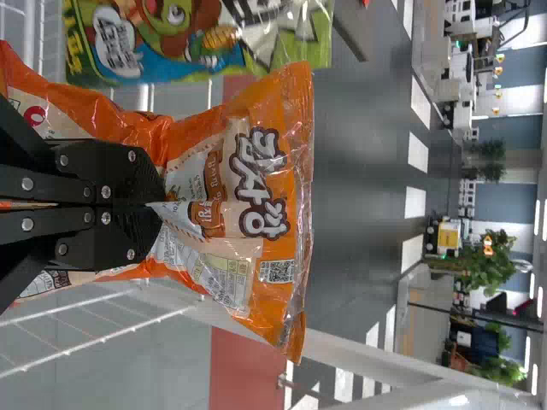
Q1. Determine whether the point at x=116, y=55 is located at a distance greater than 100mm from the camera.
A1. yes

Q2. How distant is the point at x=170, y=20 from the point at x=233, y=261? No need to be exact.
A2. 187mm

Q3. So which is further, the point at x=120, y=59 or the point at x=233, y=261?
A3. the point at x=120, y=59

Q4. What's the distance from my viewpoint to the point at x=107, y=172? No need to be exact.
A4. 135mm

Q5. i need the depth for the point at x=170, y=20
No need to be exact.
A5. 240mm

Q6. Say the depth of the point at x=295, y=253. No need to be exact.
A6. 163mm

